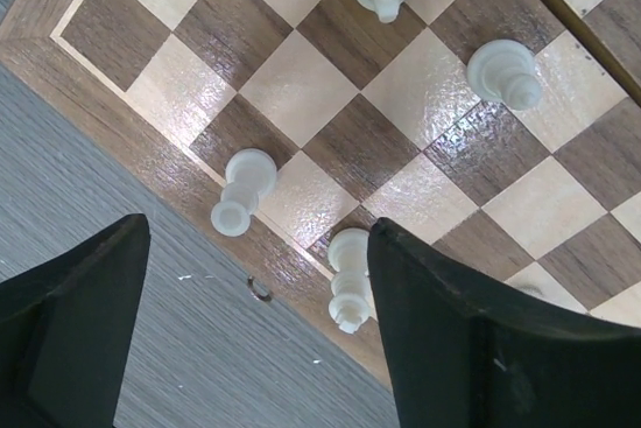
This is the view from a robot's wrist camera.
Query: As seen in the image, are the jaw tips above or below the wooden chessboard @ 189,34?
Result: Below
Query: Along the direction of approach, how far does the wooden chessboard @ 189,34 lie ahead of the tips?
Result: 2.5 inches
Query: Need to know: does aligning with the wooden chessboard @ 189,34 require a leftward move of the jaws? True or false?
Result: True
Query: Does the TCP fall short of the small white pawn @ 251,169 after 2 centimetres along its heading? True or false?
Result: True
